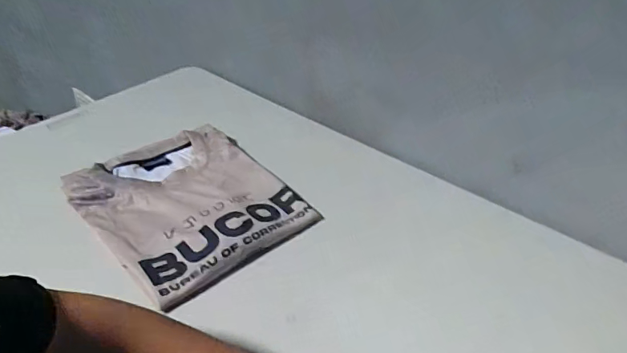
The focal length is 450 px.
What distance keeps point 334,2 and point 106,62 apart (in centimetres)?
106.2

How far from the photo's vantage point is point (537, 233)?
0.65 meters

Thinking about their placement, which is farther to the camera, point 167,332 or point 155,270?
point 155,270

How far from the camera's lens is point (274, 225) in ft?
1.97

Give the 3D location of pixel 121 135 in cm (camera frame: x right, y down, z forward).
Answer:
(-45.7, -9.6, 107.7)

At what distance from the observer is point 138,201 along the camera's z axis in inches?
24.59

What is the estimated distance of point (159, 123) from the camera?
3.312 feet

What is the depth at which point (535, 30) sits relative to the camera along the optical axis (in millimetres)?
580

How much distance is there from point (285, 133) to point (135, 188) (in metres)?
0.34

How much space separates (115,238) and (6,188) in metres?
0.89

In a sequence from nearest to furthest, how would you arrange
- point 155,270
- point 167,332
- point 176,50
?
point 167,332 → point 155,270 → point 176,50

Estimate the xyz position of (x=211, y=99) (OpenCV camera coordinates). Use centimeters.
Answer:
(-21.6, -16.3, 95.4)

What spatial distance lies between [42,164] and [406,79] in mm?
985

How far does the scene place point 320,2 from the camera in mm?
611

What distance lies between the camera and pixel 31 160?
120.5 cm

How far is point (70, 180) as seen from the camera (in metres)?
0.63

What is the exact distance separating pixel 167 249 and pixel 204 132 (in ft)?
0.90

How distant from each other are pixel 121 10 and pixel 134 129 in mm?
363

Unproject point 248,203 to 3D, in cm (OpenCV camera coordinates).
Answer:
(-9.2, 3.8, 63.9)

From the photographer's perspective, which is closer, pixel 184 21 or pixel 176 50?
pixel 184 21

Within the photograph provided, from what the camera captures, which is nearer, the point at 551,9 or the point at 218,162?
the point at 551,9

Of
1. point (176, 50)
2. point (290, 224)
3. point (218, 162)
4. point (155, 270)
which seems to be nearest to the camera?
point (155, 270)

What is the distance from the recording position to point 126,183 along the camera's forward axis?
2.101ft
